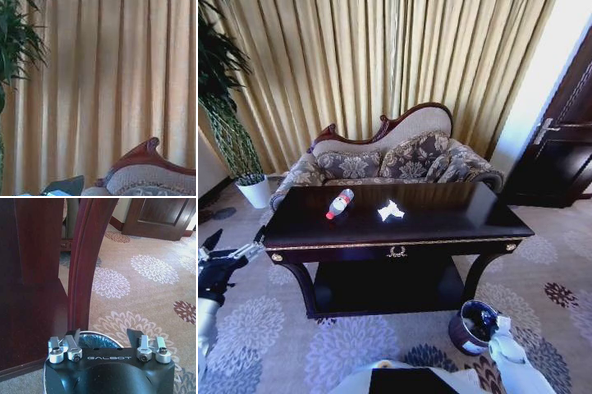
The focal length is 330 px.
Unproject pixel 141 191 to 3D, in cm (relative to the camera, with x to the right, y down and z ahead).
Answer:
(22.5, 48.6, 169.2)

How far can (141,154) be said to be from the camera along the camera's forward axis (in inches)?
77.60

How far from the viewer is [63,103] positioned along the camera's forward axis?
8.671 feet

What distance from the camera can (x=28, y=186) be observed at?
2642 millimetres

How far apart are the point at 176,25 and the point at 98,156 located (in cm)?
117.8

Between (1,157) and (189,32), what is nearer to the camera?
(1,157)

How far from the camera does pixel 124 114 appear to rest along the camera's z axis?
2.562m

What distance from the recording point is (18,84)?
269.8 cm

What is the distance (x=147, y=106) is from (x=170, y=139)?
308mm

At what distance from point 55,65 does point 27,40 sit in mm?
541

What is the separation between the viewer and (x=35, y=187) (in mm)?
2612

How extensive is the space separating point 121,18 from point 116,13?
51 mm

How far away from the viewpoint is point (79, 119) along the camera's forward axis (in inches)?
103.50

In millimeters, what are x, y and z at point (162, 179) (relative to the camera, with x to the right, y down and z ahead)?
(364, 465, 1838)

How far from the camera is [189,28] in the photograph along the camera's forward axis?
2.473m

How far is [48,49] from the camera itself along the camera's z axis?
2654 millimetres

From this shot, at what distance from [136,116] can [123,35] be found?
2.090 feet

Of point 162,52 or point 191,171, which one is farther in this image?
point 162,52

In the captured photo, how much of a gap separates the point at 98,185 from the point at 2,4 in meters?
1.220

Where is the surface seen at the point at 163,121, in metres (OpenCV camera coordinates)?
(0.498, 0.183, 2.488)

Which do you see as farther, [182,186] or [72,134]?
[72,134]
